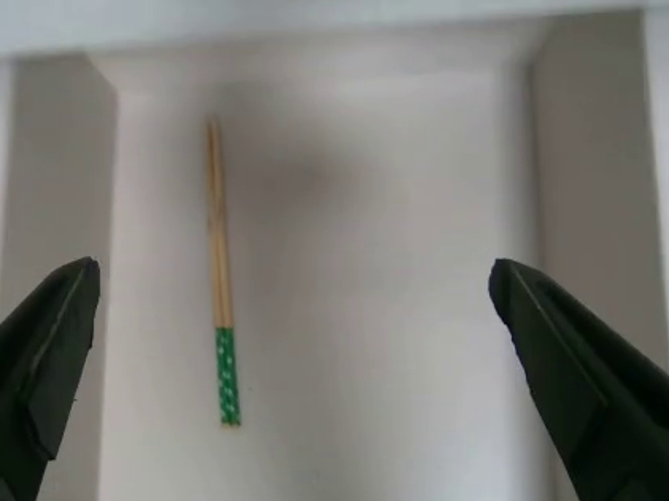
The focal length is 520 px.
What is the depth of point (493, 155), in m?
0.383
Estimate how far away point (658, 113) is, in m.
0.222
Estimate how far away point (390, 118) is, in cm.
38.5
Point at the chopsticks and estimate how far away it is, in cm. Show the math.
Location: (223, 272)
Edge pixels: (209, 121), (230, 426)
Apparent size = √((230 - 209)² + (426 - 121)²) = 306 px
Real size ≈ 23.5 cm
Depth = focal length · real size / apparent size = 520 · 23.5 / 306 = 39.9 cm
